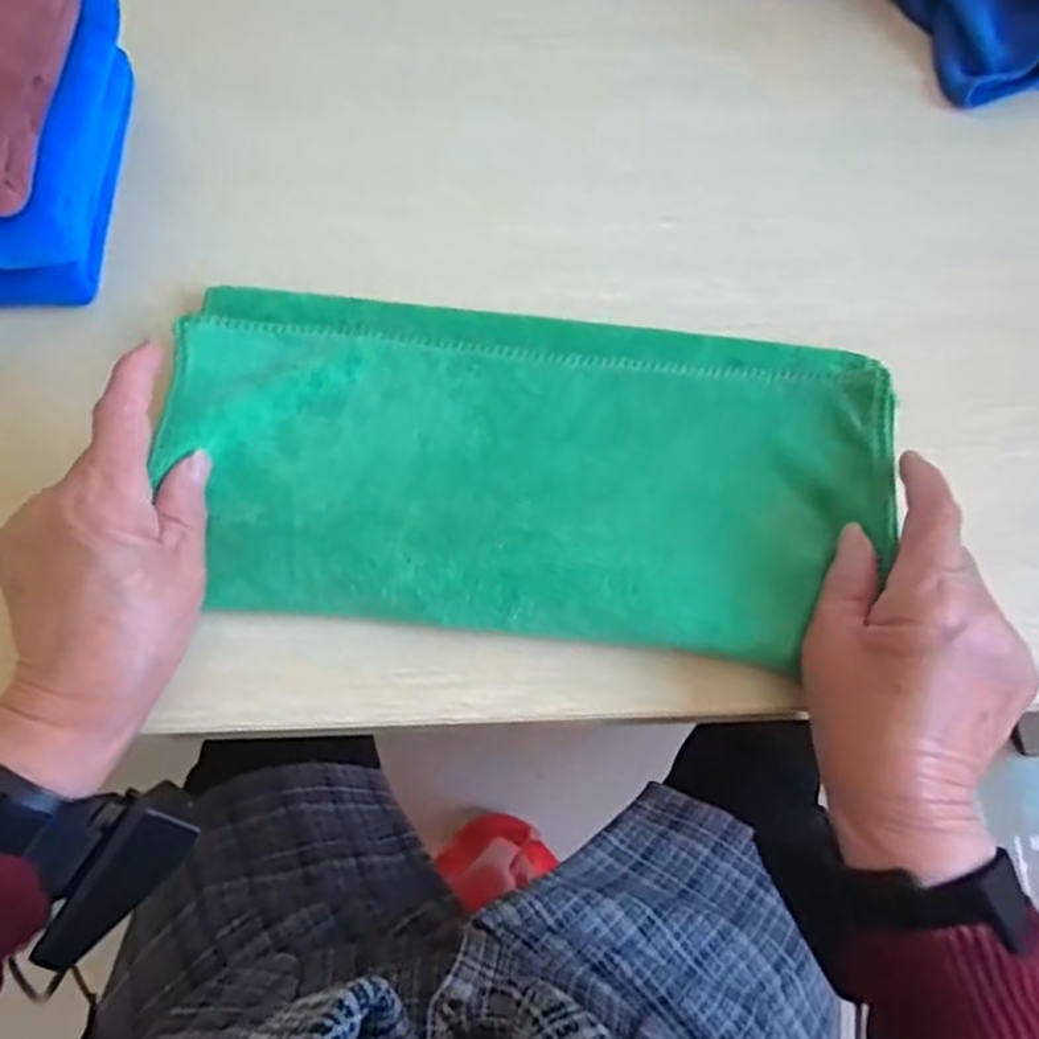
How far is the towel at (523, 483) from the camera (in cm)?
36.3
